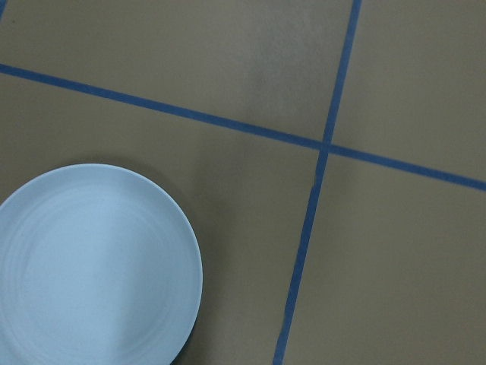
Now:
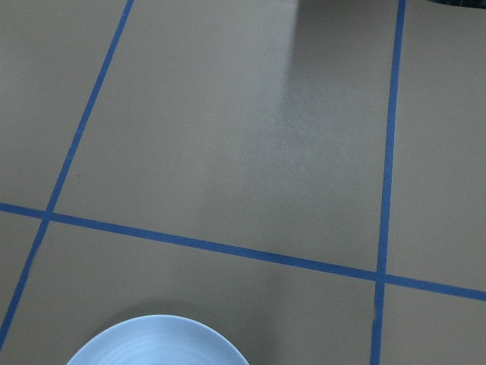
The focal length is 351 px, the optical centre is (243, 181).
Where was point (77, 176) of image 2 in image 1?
[11, 21]
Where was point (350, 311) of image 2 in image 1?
[291, 176]
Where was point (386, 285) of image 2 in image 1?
[329, 154]
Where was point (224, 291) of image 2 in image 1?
[167, 151]
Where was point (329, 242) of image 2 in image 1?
[278, 110]
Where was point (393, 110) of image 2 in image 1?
out of view
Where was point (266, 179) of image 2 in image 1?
[220, 41]
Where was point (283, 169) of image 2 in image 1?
[239, 31]
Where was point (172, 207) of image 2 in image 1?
[117, 62]
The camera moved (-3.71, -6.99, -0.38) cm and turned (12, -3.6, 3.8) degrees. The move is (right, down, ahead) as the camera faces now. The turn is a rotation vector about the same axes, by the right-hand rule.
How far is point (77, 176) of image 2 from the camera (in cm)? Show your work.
Match in image 1: (11, 21)
Lens distortion: small
With the camera's turn undone = (11, 21) rotated by (-12, 3.6, -3.8) degrees = (48, 120)
Parallax in y = 120 - 176 = -56 px
Pixels from centre = 120 - 181 = -61 px
Depth = (focal length * move down - pixels from centre * move ahead) / parallax = (351 * (-6.99) - (-61) * (-0.38)) / (-56) = (-2453.49 - 23.18) / (-56) = -2476.67 / (-56) = 44.2 cm
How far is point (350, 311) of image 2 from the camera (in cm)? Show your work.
Match in image 1: (291, 176)
Lens distortion: small
With the camera's turn undone = (291, 176) rotated by (-12, 3.6, -3.8) degrees = (317, 247)
Parallax in y = 247 - 311 = -64 px
Pixels from centre = 247 - 181 = 66 px
Depth = (focal length * move down - pixels from centre * move ahead) / parallax = (351 * (-6.99) - 66 * (-0.38)) / (-64) = (-2453.49 - (-25.08)) / (-64) = -2428.41 / (-64) = 37.9 cm
